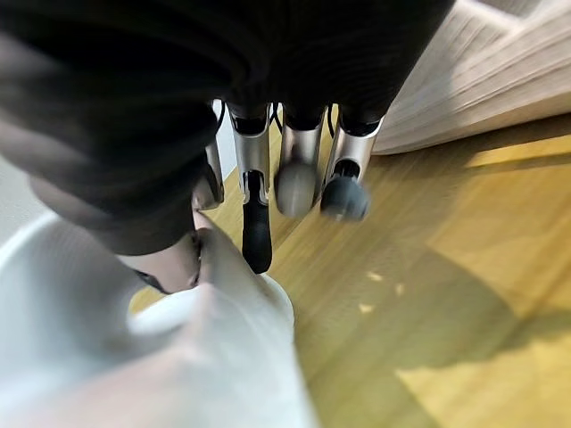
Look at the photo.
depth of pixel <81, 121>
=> 41 mm.
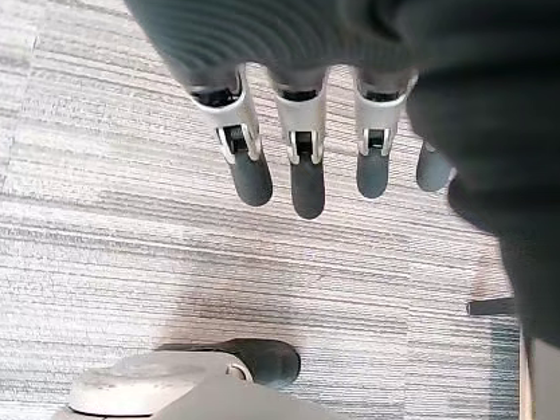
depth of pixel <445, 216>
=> 599 mm.
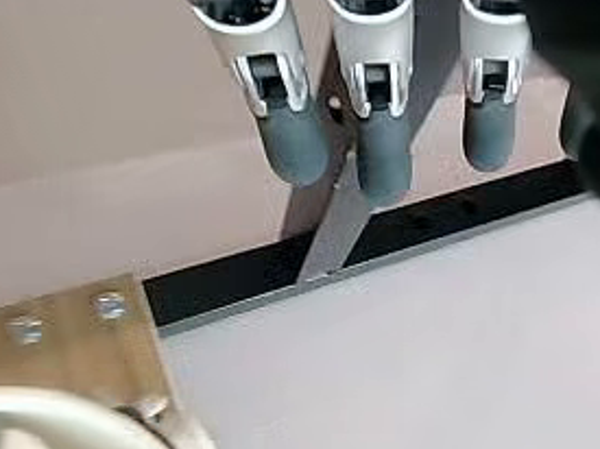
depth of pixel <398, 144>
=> 163 mm.
